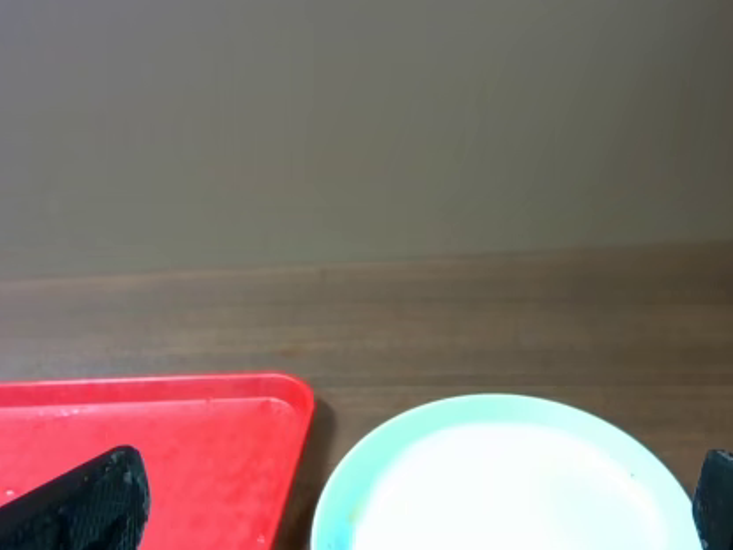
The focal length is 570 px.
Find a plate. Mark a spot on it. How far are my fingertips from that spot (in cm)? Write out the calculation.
Where the fingertips would meet: at (420, 475), depth: about 9.5 cm
Plate: at (499, 489), depth: about 31.4 cm
Forward = object depth - fingertip depth = 31.4 - 9.5 = 21.9 cm
Right of the fingertips: about 4.3 cm
Down from the fingertips: about 8.8 cm
Total distance = sqrt(forward^2 + right^2 + down^2) = sqrt(21.9^2 + 4.3^2 + 8.8^2) = 24.0 cm
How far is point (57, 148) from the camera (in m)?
0.59
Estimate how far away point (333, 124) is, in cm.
56.0
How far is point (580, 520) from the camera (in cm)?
29.1
